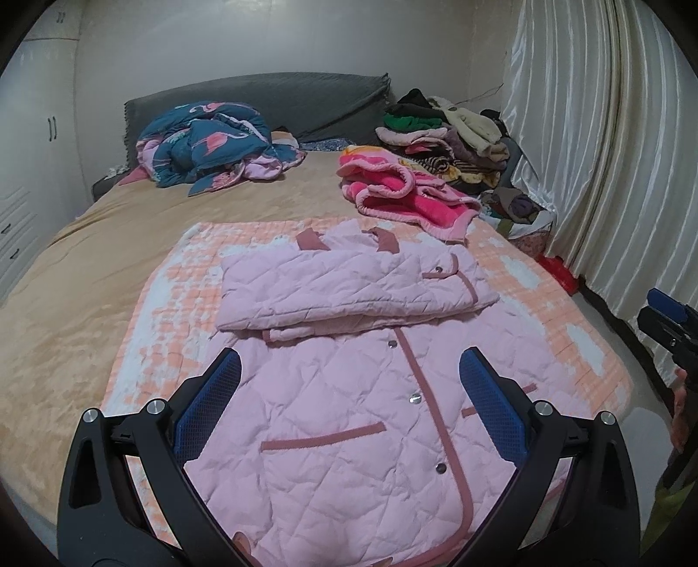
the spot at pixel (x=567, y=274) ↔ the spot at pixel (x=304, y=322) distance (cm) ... 171.6
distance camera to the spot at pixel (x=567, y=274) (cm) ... 128.8
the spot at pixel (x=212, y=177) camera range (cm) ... 102.0
